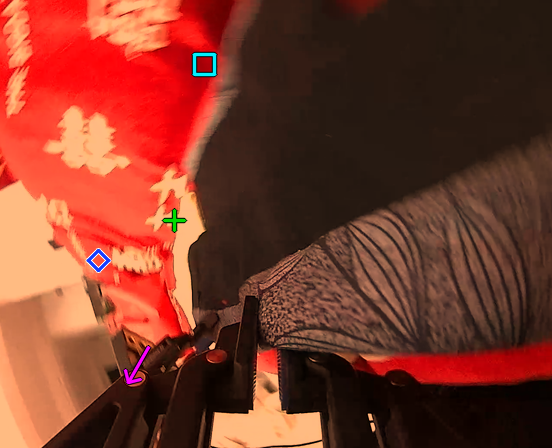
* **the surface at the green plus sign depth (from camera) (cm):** 81.6
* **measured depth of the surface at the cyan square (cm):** 35.7
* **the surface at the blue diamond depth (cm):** 107.2
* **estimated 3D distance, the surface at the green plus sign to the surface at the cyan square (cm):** 56.4
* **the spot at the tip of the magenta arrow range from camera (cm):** 5.7
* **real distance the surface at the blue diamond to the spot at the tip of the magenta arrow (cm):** 131.2
